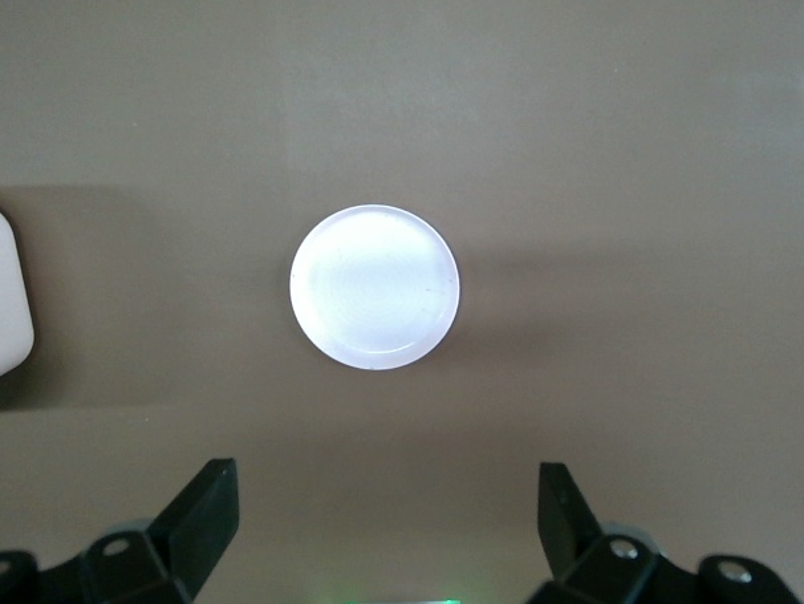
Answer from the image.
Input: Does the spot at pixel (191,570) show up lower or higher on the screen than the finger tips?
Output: lower
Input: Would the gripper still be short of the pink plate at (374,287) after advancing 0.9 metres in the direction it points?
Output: no
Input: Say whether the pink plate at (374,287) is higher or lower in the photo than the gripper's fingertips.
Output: higher
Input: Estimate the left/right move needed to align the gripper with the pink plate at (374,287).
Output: 1.8 inches to the left
